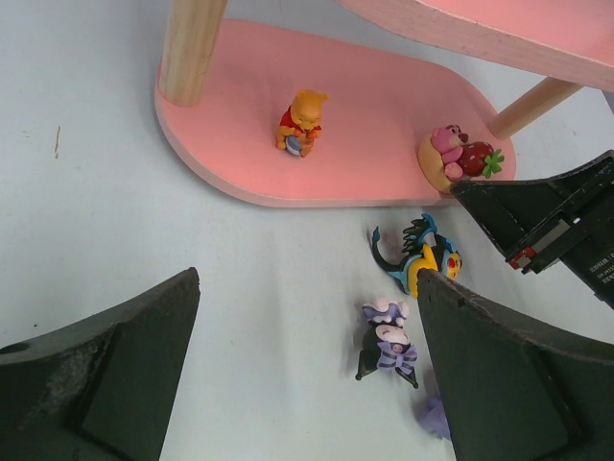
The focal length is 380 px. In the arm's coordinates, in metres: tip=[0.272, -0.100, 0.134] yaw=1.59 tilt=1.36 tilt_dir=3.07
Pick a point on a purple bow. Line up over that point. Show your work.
Purple bow: pixel (404, 360)
Going straight down, the gripper lands at: (230, 335)
Offset right in the image ≈ 0.118 m
Offset up in the image ≈ -0.013 m
Image right, in the arm's axes = (cos(yaw), sin(yaw)) = (cos(1.59), sin(1.59)) = (-0.019, 1.000)
Image up, in the arm's axes = (-sin(yaw), cos(yaw)) = (-1.000, -0.019)
Move = offset right × image right + offset up × image up = 0.118 × (-0.019, 1.000) + (-0.013) × (-1.000, -0.019) = (0.011, 0.118) m
Target = tip + move = (0.272, -0.100) + (0.011, 0.118) = (0.283, 0.018) m
Distance to move = √(0.011² + 0.118²) = 0.119 m
Lined up already (within 0.02 m)? 0.119 ≥ 0.02, so no
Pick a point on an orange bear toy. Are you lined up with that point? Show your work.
Orange bear toy: pixel (299, 124)
Going straight down, the gripper lands at: (230, 335)
Offset right in the image ≈ 0.022 m
Offset up in the image ≈ 0.140 m
Image right, in the arm's axes = (cos(yaw), sin(yaw)) = (cos(1.59), sin(1.59)) = (-0.019, 1.000)
Image up, in the arm's axes = (-sin(yaw), cos(yaw)) = (-1.000, -0.019)
Move = offset right × image right + offset up × image up = 0.022 × (-0.019, 1.000) + 0.140 × (-1.000, -0.019) = (-0.140, 0.019) m
Target = tip + move = (0.272, -0.100) + (-0.140, 0.019) = (0.132, -0.081) m
Distance to move = √((-0.140)² + 0.019²) = 0.141 m
Lined up (within 0.02 m)? 0.141 ≥ 0.02, so no
